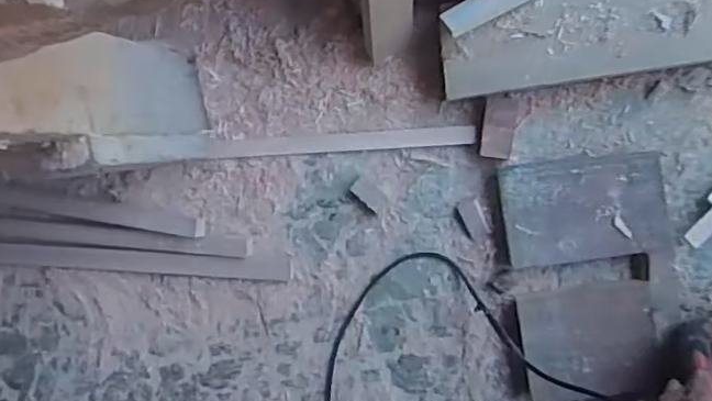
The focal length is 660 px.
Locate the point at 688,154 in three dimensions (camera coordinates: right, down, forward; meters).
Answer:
(0.428, -0.059, 0.848)

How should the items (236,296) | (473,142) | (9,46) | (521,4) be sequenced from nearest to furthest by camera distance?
(9,46) < (521,4) < (473,142) < (236,296)

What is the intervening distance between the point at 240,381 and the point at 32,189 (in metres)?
0.424

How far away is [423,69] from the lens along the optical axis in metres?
0.867

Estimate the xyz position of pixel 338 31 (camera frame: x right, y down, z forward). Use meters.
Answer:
(-0.023, -0.229, 0.893)

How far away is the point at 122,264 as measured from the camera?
0.990 metres

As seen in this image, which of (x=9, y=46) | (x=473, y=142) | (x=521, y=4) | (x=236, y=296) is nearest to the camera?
(x=9, y=46)

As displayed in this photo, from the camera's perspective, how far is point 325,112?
2.989 ft

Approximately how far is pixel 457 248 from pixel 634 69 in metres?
0.320

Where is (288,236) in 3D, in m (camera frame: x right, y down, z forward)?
(-0.097, 0.052, 0.943)

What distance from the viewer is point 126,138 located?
72.3 centimetres

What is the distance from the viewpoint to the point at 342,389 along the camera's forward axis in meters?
0.951

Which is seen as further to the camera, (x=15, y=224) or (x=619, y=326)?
(x=15, y=224)

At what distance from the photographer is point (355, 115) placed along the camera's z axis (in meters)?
0.907

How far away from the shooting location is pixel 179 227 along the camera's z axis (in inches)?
36.36

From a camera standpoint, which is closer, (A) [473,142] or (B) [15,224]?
(A) [473,142]

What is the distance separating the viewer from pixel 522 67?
0.826 m

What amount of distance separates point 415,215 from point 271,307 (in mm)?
251

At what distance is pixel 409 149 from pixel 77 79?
0.431 metres

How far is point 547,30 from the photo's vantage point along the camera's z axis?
0.803 m

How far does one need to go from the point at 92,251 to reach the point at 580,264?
707mm

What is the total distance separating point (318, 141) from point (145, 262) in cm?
33.5

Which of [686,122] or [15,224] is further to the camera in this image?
[15,224]
